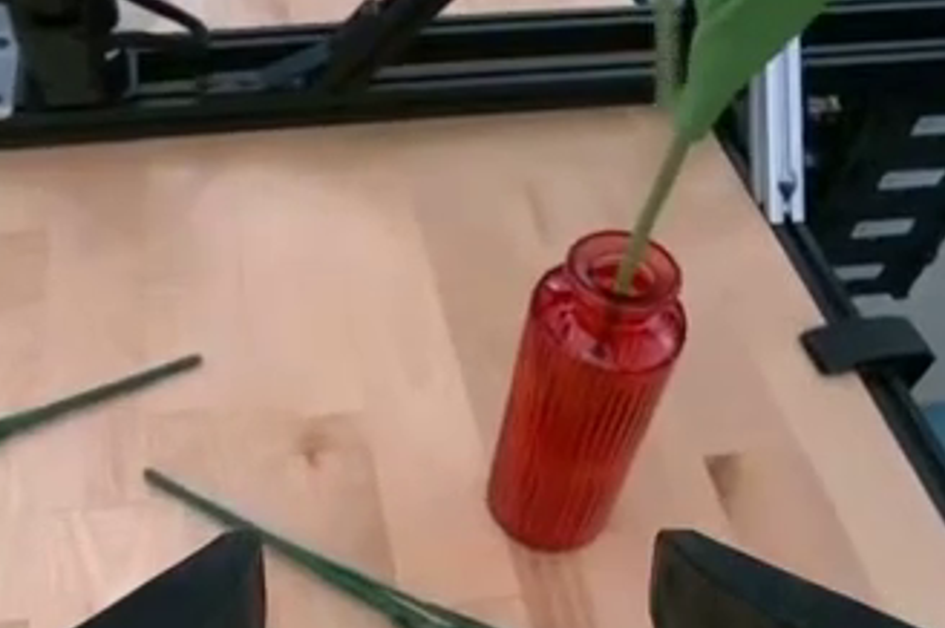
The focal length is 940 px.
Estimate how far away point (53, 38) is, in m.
0.471
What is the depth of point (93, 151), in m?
0.513
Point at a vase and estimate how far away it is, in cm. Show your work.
Pixel: (603, 335)
Edge pixels: (517, 363), (650, 420)
Size in pixels = √((650 - 517)² + (420 - 363)²) = 145 px
Real size ≈ 4.8 cm
Distance from the camera = focal length · real size / size in pixels = 940 · 4.8 / 145 = 31.1 cm
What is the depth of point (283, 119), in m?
0.527
